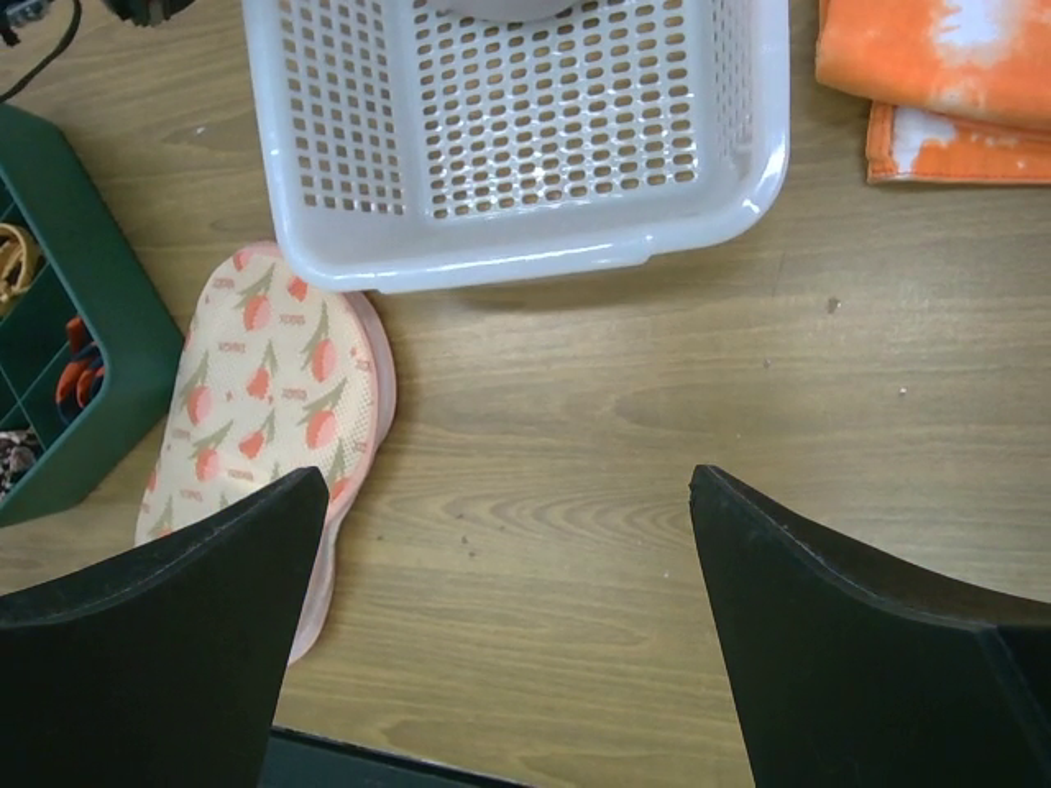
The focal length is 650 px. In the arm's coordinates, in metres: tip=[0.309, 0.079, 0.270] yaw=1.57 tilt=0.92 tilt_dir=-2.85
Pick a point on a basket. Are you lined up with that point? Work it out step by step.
Basket: at (447, 148)
Spot straight below the gripper: (670, 426)
Offset right in the image ≈ -0.142 m
Offset up in the image ≈ 0.184 m
Image right, in the arm's axes = (cos(yaw), sin(yaw)) = (cos(1.57), sin(1.57)) = (0.001, 1.000)
Image up, in the arm's axes = (-sin(yaw), cos(yaw)) = (-1.000, 0.001)
Move = offset right × image right + offset up × image up = -0.142 × (0.001, 1.000) + 0.184 × (-1.000, 0.001) = (-0.184, -0.142) m
Target = tip + move = (0.309, 0.079) + (-0.184, -0.142) = (0.125, -0.063) m
Distance to move = √((-0.184)² + (-0.142)²) = 0.232 m
Lined up (within 0.02 m)? 0.232 ≥ 0.02, so no
